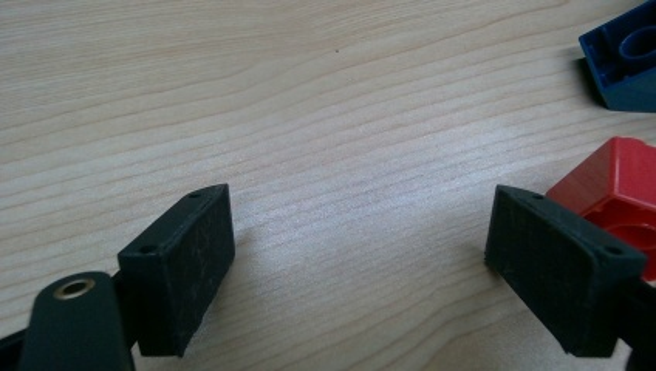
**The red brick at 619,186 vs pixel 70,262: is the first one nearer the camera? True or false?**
true

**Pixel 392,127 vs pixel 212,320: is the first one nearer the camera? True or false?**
false

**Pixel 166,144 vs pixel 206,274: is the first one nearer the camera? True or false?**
false

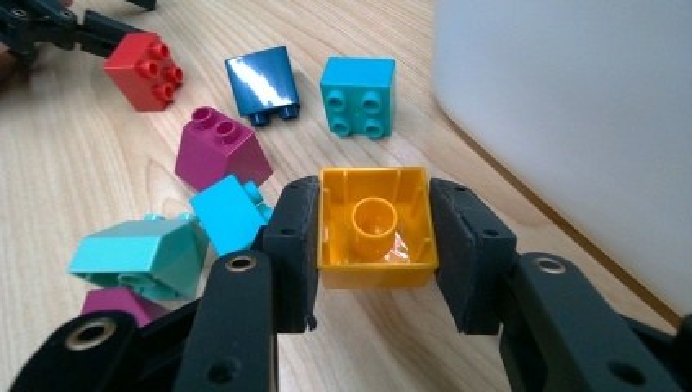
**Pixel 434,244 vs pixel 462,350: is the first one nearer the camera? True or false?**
true

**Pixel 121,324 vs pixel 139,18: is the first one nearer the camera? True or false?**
true

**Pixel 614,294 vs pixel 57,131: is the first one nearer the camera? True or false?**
true

